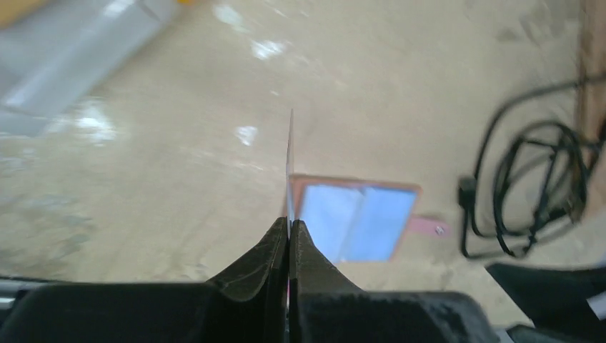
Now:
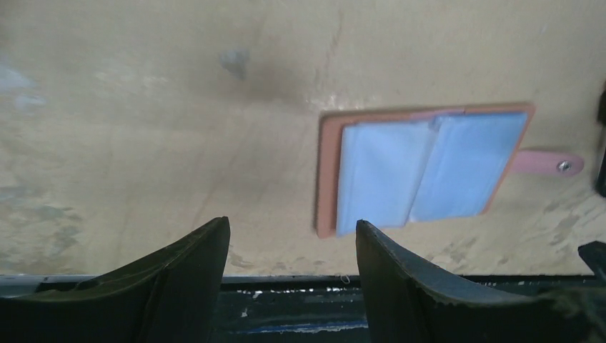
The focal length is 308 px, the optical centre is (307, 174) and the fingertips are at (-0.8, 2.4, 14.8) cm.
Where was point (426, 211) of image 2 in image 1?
[354, 254]
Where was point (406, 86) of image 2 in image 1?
[347, 164]
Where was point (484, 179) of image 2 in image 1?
[391, 233]
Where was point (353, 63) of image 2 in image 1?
[318, 146]
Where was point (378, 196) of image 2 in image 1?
[323, 238]
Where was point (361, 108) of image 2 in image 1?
[318, 174]
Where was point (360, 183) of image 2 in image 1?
[313, 226]
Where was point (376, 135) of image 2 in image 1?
[327, 194]
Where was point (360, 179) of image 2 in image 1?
[313, 223]
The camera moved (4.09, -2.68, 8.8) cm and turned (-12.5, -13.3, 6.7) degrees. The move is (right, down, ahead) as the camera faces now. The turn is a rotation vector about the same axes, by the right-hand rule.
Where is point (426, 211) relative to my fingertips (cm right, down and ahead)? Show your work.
Same point in image 1: (354, 254)
Lens distortion: small
Corrected for the turn = (354, 254) rotated by (12.5, 13.3, -6.7) degrees = (434, 177)
Parallax in y = 177 - 211 = -34 px
Pixels from centre = 177 - 174 = 3 px
Depth = (focal length * move down - pixels from centre * move ahead) / parallax = (308 * (-2.68) - 3 * 8.8) / (-34) = (-825.44 - 26.4) / (-34) = -851.84 / (-34) = 25.1 cm
Right of the camera = (x - centre x) * depth / focal length = (426 - 307) * 25.1 / 308 = 9.7 cm
Down from the camera = (y - centre y) * depth / focal length = (211 - 174) * 25.1 / 308 = 3.0 cm
From the fingertips = (right, down, depth) - fingertips = (9.7, 3.0, 25.1) - (-0.8, 2.4, 14.8) = (10.5, 0.6, 10.3) cm
Is that point where the fingertips would close? no
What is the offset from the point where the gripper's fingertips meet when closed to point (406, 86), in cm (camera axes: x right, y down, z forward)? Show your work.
Same point in image 1: (347, 164)
Lens distortion: small, but there's too little parallax to triangulate reliably
Depth: about 19.3 cm
Right of the camera = (x - centre x) * depth / focal length = (406 - 307) * 19.3 / 308 = 6.2 cm
Down from the camera = (y - centre y) * depth / focal length = (86 - 174) * 19.3 / 308 = -5.5 cm
From the fingertips = (right, down, depth) - fingertips = (6.2, -5.5, 19.3) - (-0.8, 2.4, 14.8) = (7.0, -7.9, 4.5) cm
Is that point where the fingertips would close? no
